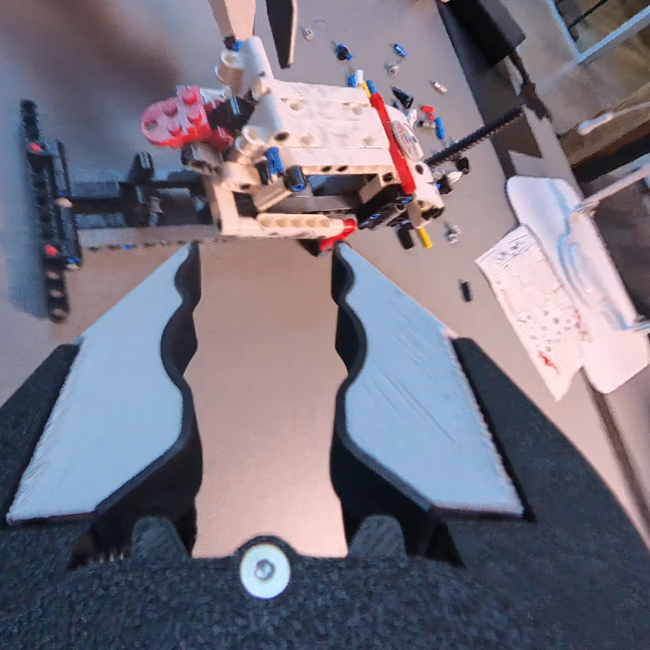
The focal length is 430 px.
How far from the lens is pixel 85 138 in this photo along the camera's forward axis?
0.638ft

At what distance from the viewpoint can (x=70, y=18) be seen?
20.6 cm

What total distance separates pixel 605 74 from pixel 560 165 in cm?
432.4

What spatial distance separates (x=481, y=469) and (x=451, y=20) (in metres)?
0.60

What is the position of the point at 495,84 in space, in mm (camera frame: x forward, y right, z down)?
(534, 199, -294)

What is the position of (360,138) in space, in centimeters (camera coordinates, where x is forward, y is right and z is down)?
(18.5, 1.4, -8.2)

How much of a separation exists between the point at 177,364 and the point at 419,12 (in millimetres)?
537

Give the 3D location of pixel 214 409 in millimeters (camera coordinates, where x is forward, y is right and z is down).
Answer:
(202, -54, 38)

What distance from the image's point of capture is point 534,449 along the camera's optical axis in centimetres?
7.8

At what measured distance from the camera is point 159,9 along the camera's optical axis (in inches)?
9.68

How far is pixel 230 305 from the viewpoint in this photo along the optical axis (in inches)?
8.73

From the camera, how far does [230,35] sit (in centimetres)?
18.3

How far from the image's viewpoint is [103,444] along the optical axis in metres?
0.07

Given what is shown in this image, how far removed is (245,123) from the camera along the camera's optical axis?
0.493 feet

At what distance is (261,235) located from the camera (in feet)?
0.60
